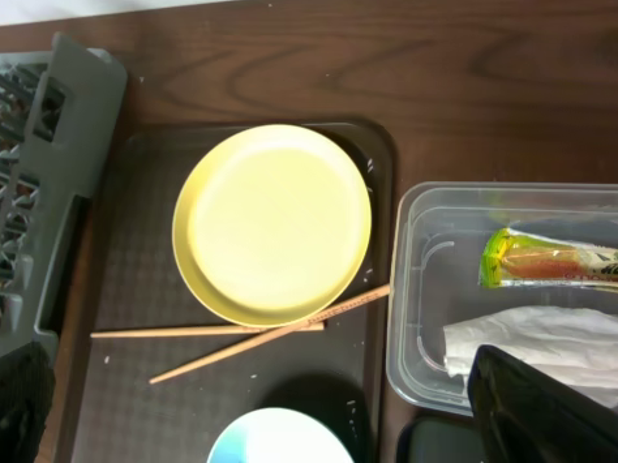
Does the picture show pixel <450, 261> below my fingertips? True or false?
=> false
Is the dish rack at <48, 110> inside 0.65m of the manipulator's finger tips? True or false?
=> true
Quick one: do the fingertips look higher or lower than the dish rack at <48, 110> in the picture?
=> lower
